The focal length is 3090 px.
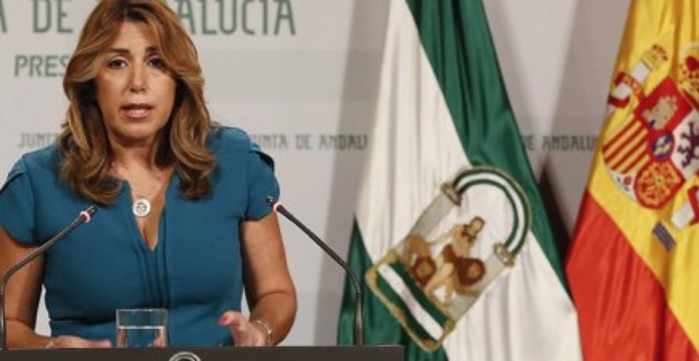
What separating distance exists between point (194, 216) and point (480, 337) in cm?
498

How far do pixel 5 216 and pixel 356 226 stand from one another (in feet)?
15.7

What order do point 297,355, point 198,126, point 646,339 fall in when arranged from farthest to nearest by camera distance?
point 646,339
point 198,126
point 297,355

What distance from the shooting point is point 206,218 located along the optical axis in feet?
18.1

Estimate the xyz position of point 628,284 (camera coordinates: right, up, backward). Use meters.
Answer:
(0.94, -0.35, -10.33)

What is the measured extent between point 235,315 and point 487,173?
537cm

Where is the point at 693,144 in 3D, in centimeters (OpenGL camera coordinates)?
(115, 12, -1035)

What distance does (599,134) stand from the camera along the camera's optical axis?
10545 millimetres

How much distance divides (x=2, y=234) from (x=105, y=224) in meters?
0.29

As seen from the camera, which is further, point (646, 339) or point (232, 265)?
point (646, 339)

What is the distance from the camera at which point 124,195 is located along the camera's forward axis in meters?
5.47

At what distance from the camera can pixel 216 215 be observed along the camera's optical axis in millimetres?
5562

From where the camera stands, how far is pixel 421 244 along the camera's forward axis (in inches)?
406

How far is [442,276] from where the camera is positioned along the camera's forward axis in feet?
34.0

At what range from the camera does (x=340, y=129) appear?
10.9 metres

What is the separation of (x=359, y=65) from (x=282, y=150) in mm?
407

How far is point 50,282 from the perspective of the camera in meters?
5.54

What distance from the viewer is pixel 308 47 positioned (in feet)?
35.7

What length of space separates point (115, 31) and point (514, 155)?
16.2 feet

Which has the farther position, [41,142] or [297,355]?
[41,142]

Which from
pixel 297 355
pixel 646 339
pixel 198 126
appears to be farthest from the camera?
pixel 646 339

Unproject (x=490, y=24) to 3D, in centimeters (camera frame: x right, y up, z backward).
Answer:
(50, 55, -1099)

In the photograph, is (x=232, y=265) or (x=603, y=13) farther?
(x=603, y=13)
